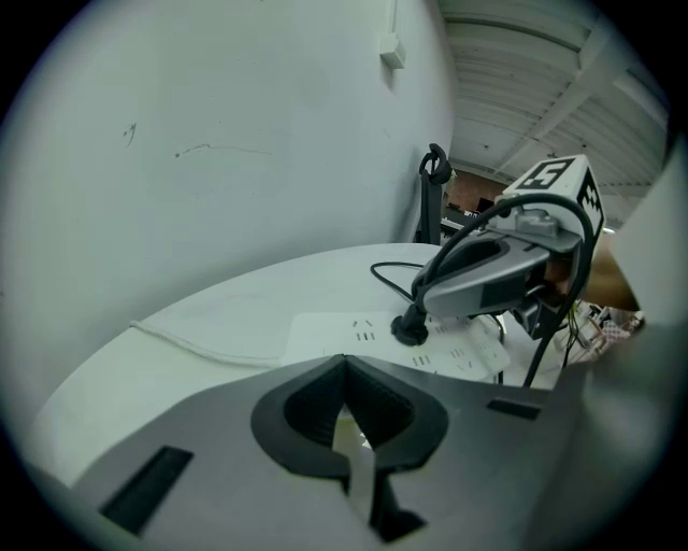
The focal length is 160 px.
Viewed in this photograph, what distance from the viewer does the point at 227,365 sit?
124 mm

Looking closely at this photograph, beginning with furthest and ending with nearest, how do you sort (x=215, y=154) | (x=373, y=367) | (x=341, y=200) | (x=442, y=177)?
(x=442, y=177) → (x=341, y=200) → (x=215, y=154) → (x=373, y=367)

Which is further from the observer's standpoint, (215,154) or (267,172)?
(267,172)

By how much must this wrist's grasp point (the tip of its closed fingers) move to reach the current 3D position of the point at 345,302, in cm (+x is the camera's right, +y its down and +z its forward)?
(-0.7, -1.7, 11.0)

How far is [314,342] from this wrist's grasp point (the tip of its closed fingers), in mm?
42

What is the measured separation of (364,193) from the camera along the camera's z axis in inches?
18.34

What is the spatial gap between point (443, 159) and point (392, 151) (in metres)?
0.27

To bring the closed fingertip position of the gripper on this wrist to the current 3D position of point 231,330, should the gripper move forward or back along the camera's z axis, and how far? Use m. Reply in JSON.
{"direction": "forward", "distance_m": 0.047}

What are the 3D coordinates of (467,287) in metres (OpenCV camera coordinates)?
(0.081, 0.007, 0.092)

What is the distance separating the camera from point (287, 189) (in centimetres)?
26.6

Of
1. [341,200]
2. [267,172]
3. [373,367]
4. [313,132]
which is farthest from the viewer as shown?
[341,200]

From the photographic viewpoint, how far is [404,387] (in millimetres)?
64

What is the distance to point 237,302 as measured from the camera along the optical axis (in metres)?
0.19

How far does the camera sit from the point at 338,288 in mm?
246

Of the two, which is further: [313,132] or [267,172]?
[313,132]

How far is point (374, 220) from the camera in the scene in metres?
0.59

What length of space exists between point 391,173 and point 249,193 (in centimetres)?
54.4

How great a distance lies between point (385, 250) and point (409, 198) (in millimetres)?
597

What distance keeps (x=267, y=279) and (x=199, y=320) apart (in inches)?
4.59

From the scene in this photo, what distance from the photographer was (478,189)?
12.778 ft

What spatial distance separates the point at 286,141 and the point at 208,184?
146mm

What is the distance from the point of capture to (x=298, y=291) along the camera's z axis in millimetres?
233

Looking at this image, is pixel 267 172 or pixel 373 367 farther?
pixel 267 172

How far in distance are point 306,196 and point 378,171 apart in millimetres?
318

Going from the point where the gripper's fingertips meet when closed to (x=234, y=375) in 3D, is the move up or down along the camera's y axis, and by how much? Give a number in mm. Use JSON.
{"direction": "down", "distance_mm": 37}

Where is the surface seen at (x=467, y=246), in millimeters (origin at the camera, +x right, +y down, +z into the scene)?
(113, -27, 128)

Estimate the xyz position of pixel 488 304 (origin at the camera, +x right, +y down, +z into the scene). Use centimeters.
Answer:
(9.7, 1.9, 8.8)
